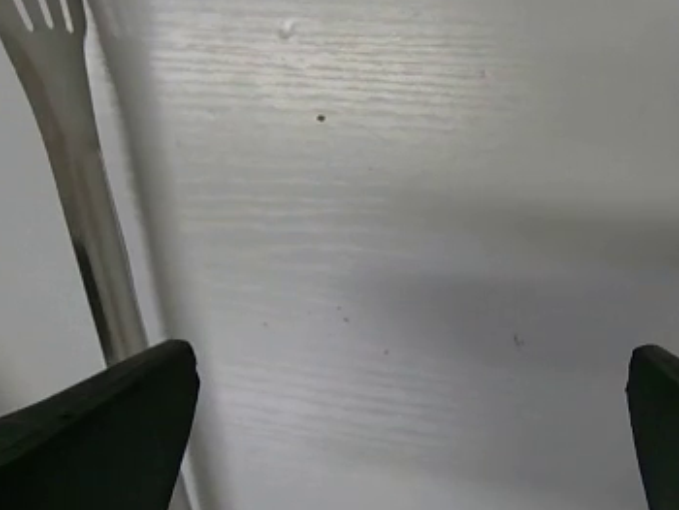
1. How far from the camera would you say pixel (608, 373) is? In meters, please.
Estimated at 0.208 m.
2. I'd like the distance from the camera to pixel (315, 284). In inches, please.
That's 8.8 in.
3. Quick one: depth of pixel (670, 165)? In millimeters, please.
I'd say 193 mm.
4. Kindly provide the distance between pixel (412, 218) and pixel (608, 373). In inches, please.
approx 2.8 in
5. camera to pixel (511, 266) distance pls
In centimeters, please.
I'd estimate 20.9 cm.
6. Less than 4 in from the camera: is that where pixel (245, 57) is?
Nope.
